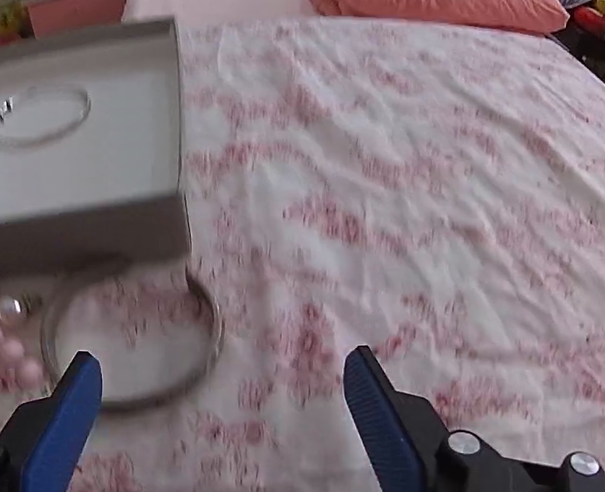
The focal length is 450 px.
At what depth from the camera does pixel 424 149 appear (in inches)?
9.54

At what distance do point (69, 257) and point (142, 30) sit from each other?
0.672ft

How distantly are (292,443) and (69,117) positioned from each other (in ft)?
0.752

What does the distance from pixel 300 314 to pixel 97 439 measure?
0.084 metres

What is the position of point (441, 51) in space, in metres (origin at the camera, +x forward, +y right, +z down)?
(0.351, 0.127, -0.167)

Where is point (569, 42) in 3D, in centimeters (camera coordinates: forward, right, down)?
(167.7, 131.5, -92.9)

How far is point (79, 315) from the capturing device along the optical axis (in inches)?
6.05

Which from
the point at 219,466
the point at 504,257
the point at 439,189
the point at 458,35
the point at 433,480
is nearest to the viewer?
the point at 433,480

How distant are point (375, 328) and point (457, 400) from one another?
41mm

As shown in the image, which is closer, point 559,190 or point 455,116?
point 559,190

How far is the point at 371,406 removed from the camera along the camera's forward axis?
99 mm

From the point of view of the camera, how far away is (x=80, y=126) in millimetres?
236

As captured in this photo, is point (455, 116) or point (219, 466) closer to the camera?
point (219, 466)

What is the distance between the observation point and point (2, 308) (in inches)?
5.57

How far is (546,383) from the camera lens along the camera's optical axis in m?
0.150

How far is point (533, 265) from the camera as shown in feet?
0.621

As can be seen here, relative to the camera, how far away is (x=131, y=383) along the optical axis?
138 millimetres
